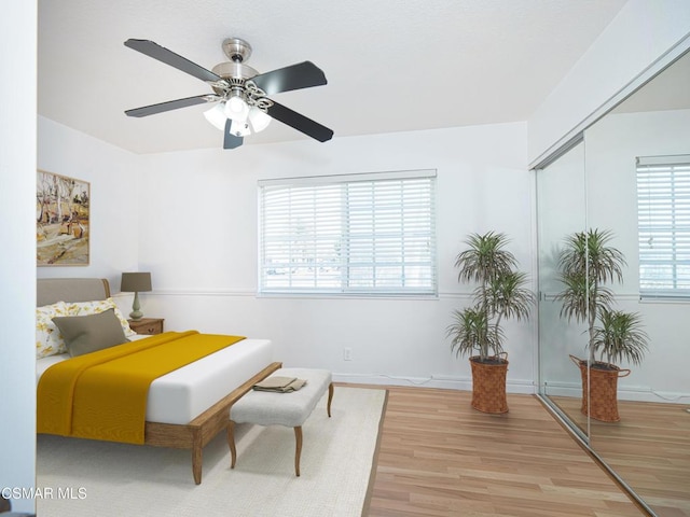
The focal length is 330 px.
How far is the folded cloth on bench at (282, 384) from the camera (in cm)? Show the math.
Edges: (256, 383), (304, 386)
Real size ≈ 33.0 cm
Size in pixels = √((304 − 256)² + (386 − 383)²) = 48 px
Depth = focal length × real size / size in pixels = 330 × 33.0 / 48 = 226.9 cm
